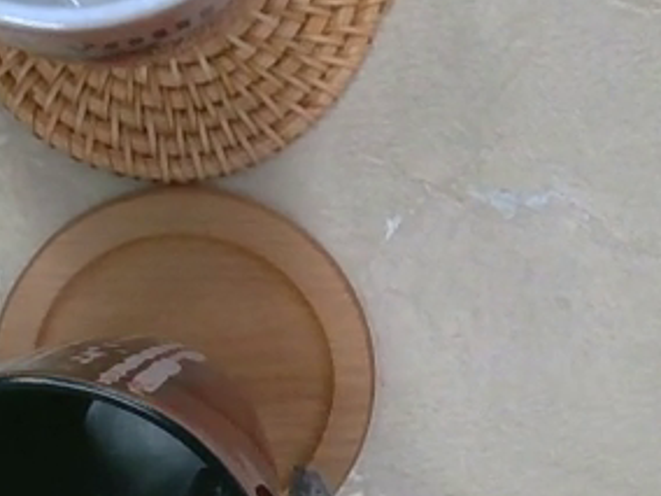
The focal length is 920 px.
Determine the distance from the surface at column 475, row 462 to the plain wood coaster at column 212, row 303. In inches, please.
around 3.0 inches
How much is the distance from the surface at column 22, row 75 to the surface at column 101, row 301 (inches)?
around 2.1 inches
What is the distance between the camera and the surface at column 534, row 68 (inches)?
around 8.8 inches
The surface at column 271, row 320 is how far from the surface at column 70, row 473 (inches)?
around 2.4 inches
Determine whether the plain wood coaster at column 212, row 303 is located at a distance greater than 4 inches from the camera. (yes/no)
yes
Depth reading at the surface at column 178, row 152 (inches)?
around 8.3 inches
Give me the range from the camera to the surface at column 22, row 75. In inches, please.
around 8.1 inches
